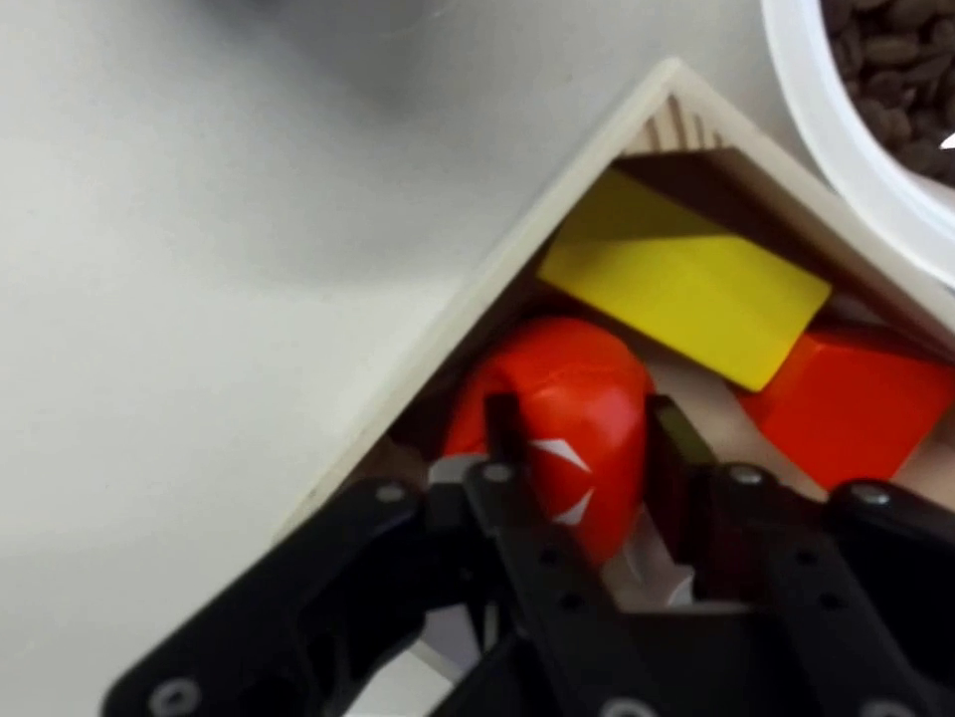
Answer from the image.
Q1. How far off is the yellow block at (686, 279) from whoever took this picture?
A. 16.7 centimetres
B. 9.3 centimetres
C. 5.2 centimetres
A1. A

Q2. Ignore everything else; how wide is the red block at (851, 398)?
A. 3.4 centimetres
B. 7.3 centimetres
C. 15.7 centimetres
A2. A

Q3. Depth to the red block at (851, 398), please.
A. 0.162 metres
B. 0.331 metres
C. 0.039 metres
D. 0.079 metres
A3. A

